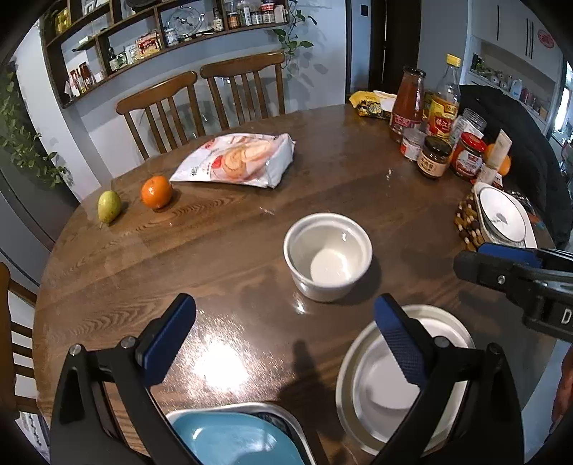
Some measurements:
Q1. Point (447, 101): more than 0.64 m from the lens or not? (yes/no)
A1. No

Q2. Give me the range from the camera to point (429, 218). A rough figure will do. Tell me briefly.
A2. About 0.30 m from the camera.

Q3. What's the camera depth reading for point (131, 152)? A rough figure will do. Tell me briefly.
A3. The camera is 1.05 m from point (131, 152).

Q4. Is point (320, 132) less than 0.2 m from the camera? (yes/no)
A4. No

